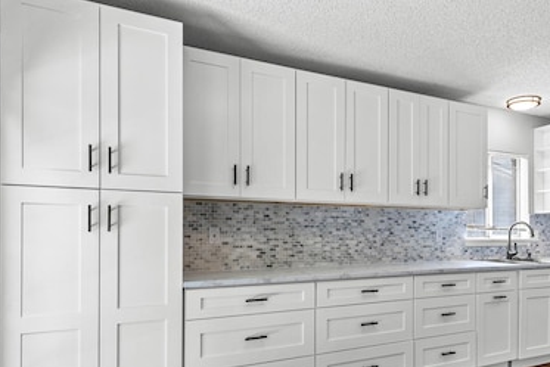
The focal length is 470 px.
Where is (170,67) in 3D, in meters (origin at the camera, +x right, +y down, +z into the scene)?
(-0.53, -0.60, 2.67)

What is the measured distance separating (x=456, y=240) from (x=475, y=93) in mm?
1384

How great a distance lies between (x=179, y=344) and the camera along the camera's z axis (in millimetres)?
2529

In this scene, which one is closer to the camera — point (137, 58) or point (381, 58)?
point (137, 58)

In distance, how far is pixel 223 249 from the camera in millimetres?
3417

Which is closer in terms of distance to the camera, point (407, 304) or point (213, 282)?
point (213, 282)

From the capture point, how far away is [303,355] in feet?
9.20

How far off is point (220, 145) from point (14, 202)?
1.17 m

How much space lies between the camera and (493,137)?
457 cm

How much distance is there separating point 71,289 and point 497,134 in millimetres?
4058

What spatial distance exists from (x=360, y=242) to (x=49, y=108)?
2.42m

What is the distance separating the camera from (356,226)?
387 centimetres

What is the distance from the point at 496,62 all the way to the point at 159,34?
2320 millimetres

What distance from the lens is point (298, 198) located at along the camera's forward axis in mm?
3269

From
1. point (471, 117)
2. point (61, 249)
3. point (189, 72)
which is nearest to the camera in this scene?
point (61, 249)

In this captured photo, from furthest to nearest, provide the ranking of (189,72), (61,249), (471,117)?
(471,117), (189,72), (61,249)

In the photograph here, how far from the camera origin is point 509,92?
4012 mm

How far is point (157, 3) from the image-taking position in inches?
111

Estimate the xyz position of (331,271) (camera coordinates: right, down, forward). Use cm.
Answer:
(38, 60, 312)

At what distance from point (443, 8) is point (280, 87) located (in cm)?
116

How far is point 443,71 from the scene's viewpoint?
3.61m

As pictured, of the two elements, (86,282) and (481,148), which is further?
(481,148)

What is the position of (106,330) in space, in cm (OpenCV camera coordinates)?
(-81, 73, 239)
